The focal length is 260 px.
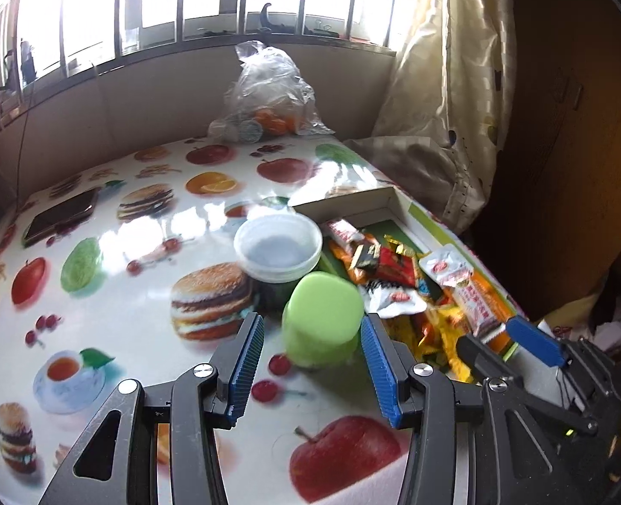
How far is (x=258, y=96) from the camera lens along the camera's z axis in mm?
408

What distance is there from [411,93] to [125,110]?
727 millimetres

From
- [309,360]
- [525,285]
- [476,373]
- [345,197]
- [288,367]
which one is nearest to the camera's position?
[476,373]

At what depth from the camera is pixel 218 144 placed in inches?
18.30

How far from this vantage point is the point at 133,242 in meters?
0.27

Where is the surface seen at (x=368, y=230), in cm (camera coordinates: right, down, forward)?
(7.0, -2.7, 30.9)

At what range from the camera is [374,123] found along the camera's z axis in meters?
0.72

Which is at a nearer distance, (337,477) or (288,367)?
(337,477)

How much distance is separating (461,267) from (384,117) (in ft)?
1.90

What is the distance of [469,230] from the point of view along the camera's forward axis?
28.20 inches

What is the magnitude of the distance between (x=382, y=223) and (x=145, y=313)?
286 mm

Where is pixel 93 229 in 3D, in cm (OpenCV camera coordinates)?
(-30.7, -3.4, 27.7)

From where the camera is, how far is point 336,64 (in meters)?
0.55

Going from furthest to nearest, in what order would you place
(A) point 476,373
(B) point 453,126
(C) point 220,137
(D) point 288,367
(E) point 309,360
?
(B) point 453,126 → (C) point 220,137 → (D) point 288,367 → (E) point 309,360 → (A) point 476,373

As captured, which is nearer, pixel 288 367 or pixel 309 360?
pixel 309 360

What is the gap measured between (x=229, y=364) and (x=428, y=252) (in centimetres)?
25.9

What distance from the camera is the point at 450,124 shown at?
0.51 meters

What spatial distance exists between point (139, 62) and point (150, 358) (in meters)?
0.56

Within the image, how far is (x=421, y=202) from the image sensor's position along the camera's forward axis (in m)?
0.62

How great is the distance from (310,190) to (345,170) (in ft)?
0.29

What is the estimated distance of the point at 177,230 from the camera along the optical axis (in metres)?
0.29

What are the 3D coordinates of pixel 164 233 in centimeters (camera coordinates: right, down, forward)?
(-17.7, -2.3, 28.3)

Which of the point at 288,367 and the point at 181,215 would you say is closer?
the point at 288,367
